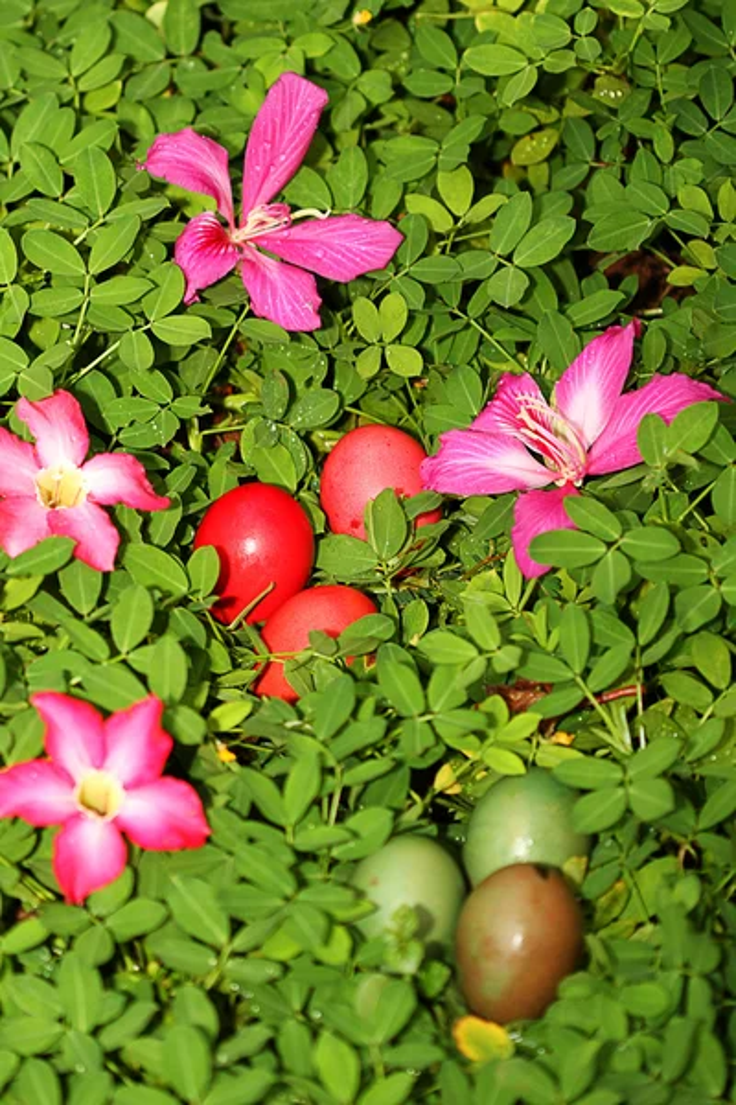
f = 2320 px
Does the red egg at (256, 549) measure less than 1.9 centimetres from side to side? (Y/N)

N.

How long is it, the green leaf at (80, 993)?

2.6 centimetres.

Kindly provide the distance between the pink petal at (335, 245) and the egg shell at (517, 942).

31.3 centimetres.

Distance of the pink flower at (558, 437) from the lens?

88.4 centimetres.

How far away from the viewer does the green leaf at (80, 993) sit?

75.5 centimetres.

